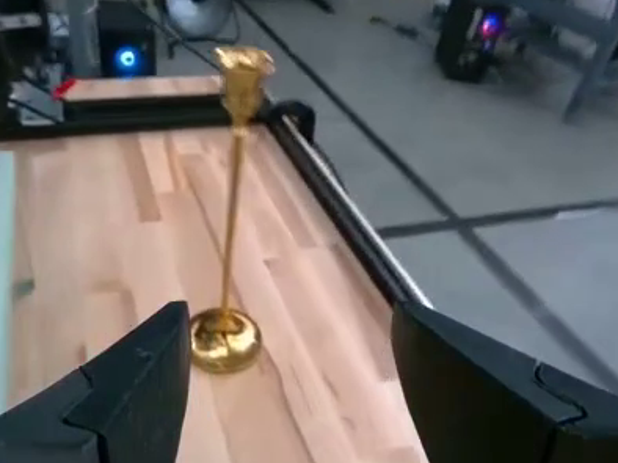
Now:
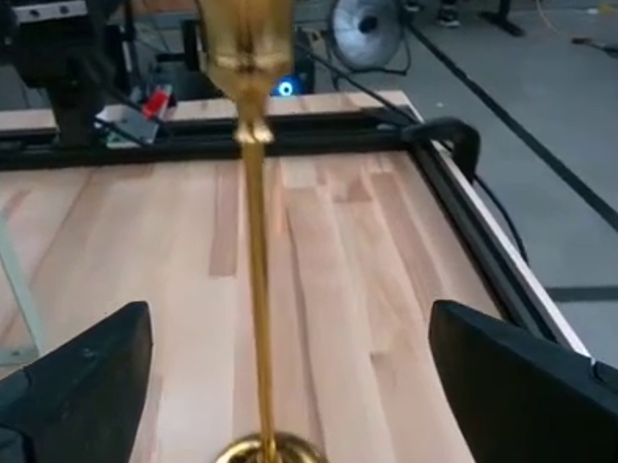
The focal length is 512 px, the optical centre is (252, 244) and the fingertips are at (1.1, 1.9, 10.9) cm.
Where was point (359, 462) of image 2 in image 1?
[270, 319]
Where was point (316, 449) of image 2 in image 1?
[245, 313]
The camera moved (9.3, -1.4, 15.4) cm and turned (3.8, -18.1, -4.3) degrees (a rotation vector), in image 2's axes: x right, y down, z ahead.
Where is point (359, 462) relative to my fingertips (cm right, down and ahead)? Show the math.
In image 1: (270, 319)
Lens distortion: small
Corrected for the turn = (270, 319) rotated by (-3.8, 18.1, 4.3) degrees = (433, 368)
Disparity in y = 368 - 462 = -94 px
Pixels from centre = 368 - 244 = 124 px
Depth = (focal length * move down - pixels from centre * move ahead) / disparity = (512 * (-1.4) - 124 * 15.4) / (-94) = (-716.8 - 1909.6) / (-94) = -2626.4 / (-94) = 27.9 cm
Right of the camera = (x - centre x) * depth / focal length = (359 - 252) * 27.9 / 512 = 5.8 cm
Down from the camera = (y - centre y) * depth / focal length = (462 - 244) * 27.9 / 512 = 11.9 cm
From the fingertips = (right, down, depth) - fingertips = (5.8, 11.9, 27.9) - (1.1, 1.9, 10.9) = (4.7, 10.0, 17.0) cm
If I closed now, would that point be between the fingertips? no
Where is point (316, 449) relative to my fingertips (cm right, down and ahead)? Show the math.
In image 1: (245, 313)
Lens distortion: small
Corrected for the turn = (245, 313) rotated by (-3.8, 18.1, 4.3) degrees = (405, 358)
Disparity in y = 358 - 449 = -91 px
Pixels from centre = 358 - 244 = 114 px
Depth = (focal length * move down - pixels from centre * move ahead) / disparity = (512 * (-1.4) - 114 * 15.4) / (-91) = (-716.8 - 1755.6) / (-91) = -2472.4 / (-91) = 27.2 cm
Right of the camera = (x - centre x) * depth / focal length = (316 - 252) * 27.2 / 512 = 3.4 cm
Down from the camera = (y - centre y) * depth / focal length = (449 - 244) * 27.2 / 512 = 10.9 cm
From the fingertips = (right, down, depth) - fingertips = (3.4, 10.9, 27.2) - (1.1, 1.9, 10.9) = (2.3, 9.0, 16.3) cm
If I closed now, would that point be between the fingertips? no
